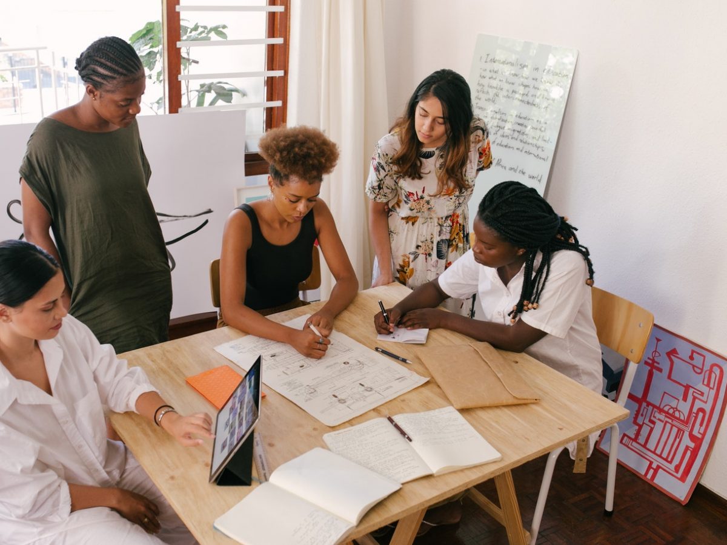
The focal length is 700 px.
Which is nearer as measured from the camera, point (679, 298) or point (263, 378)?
point (263, 378)

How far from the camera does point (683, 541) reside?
2.48 meters

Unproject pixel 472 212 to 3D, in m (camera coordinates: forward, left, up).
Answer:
(3.60, -0.56, 0.31)

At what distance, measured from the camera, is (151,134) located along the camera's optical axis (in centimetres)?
307

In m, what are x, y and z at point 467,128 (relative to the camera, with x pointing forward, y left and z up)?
(2.51, -0.38, 0.52)

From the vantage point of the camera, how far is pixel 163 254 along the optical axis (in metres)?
2.43

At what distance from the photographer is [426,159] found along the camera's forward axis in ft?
8.45

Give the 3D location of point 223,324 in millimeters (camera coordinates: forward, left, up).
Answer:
(2436, 489, -184)

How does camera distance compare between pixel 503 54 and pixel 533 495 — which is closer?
pixel 533 495

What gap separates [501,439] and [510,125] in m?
1.94

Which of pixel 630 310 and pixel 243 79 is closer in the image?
pixel 630 310

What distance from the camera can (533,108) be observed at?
3094 mm

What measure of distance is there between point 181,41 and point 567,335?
7.31 feet

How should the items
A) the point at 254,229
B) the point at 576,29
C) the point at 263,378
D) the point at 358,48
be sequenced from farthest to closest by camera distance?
the point at 358,48
the point at 576,29
the point at 254,229
the point at 263,378

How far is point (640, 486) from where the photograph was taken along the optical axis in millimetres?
2773

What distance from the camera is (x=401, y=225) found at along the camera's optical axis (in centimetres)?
271

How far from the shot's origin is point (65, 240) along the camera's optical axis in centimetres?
213

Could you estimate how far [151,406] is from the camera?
1656mm

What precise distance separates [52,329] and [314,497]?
0.69m

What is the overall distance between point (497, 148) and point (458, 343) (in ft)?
4.96

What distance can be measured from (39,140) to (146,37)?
1508 millimetres

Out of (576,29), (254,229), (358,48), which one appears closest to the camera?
(254,229)

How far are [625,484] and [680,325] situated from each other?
2.22 feet
